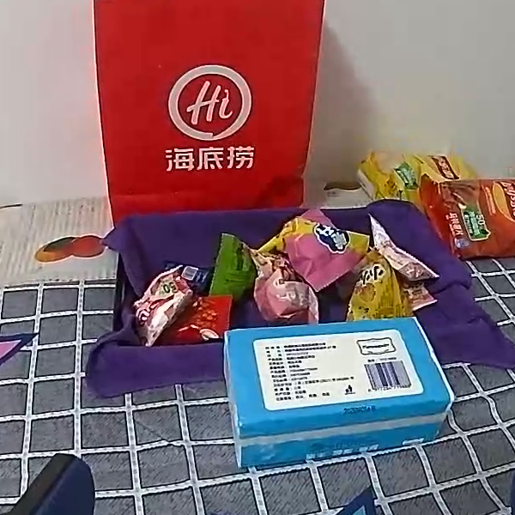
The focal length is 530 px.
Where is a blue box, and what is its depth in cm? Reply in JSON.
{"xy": [313, 391], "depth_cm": 35.7}
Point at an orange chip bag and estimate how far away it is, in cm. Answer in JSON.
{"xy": [481, 217], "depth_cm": 59.2}
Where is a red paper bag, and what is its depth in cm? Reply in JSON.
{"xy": [204, 70], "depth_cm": 47.4}
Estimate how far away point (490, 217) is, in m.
0.595
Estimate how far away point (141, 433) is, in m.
0.382
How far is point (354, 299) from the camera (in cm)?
48.7
